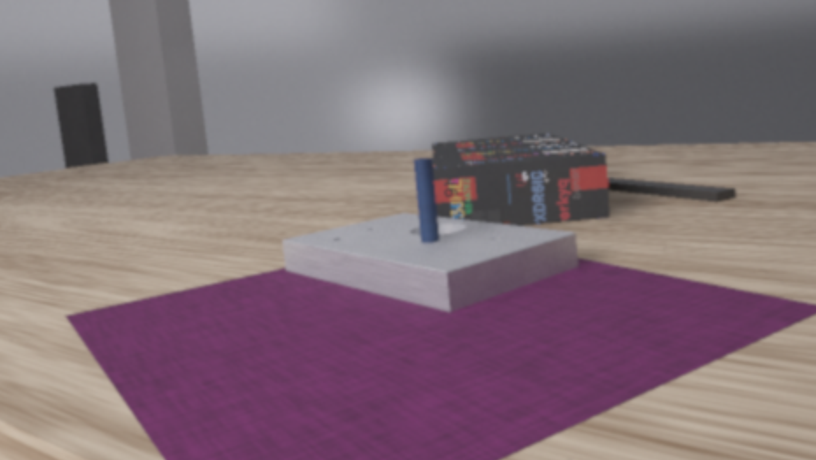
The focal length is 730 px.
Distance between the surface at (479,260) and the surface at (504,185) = 17 centimeters
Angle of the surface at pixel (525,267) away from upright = 0°
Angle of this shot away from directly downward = 79°
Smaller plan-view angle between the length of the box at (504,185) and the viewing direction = 3°
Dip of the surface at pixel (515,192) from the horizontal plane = 90°
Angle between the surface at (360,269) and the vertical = 0°
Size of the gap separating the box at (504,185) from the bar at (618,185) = 1 centimeter
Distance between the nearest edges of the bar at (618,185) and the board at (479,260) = 20 centimeters
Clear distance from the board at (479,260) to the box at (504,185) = 2 centimeters
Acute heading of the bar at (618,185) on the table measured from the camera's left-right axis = 63°
